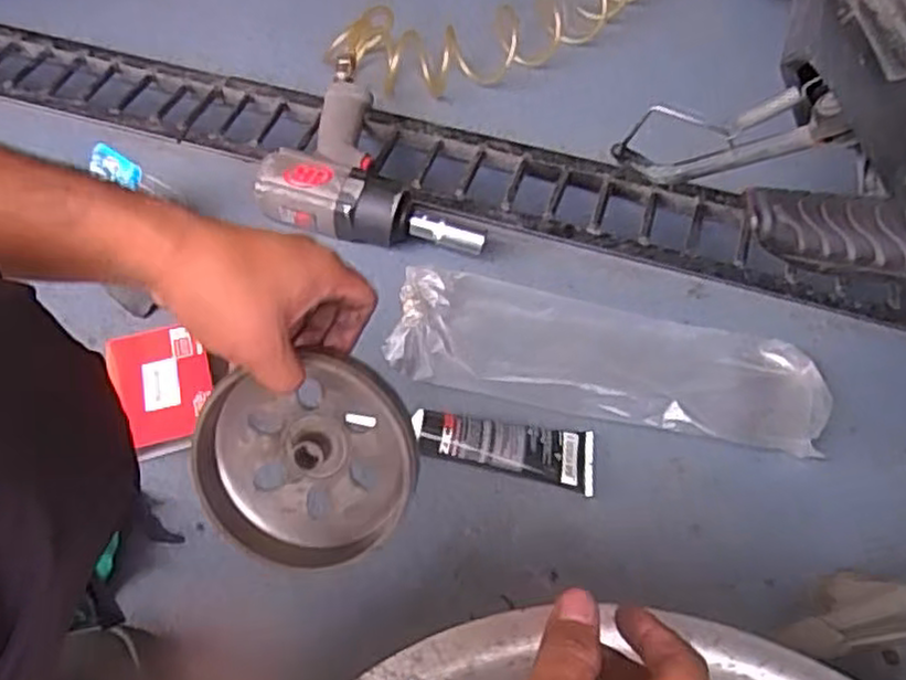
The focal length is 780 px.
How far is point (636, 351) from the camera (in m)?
0.681
